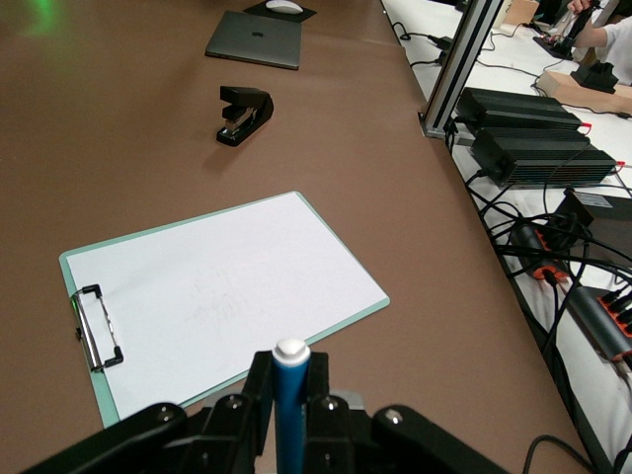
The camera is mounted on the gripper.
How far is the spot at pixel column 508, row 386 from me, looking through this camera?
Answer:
Approx. 40.4 centimeters.
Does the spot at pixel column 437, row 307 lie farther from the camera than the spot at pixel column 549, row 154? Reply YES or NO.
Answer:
NO.
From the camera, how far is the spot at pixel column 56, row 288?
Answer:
Approx. 38.8 centimeters.
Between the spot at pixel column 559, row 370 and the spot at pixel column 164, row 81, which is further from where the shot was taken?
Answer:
The spot at pixel column 164, row 81.
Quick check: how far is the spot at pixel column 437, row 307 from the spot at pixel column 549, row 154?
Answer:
Approx. 43.6 centimeters.
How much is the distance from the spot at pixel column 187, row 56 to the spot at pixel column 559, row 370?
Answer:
Approx. 87.6 centimeters.
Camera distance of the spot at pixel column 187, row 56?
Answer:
Approx. 82.4 centimeters.
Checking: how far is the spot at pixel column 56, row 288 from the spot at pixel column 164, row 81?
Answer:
Approx. 49.5 centimeters.
